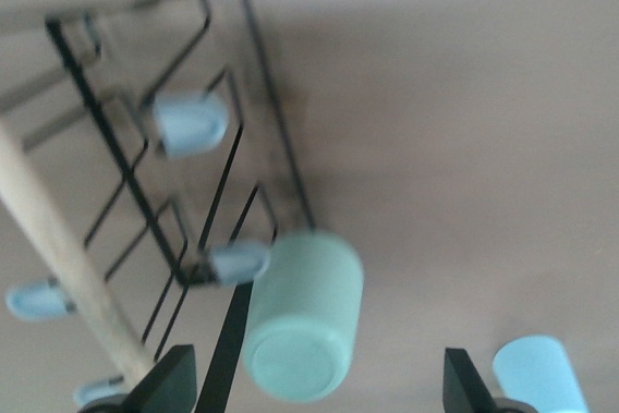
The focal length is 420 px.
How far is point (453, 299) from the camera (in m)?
0.401
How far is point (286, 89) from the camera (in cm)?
30.0
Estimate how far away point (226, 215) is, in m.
0.350
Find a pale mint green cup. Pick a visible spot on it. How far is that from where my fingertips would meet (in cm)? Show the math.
Where the fingertips would meet: at (323, 356), depth ≈ 16.4 cm
Pale mint green cup: at (306, 299), depth ≈ 25.1 cm
Ahead = object depth - fingertip depth = 25.1 - 16.4 = 8.7 cm
Right of the fingertips ≈ -1.6 cm
Down from the fingertips ≈ -0.3 cm
Straight-line distance = √(ahead² + right² + down²) = √(8.7² + (-1.6)² + (-0.3)²) = 8.9 cm
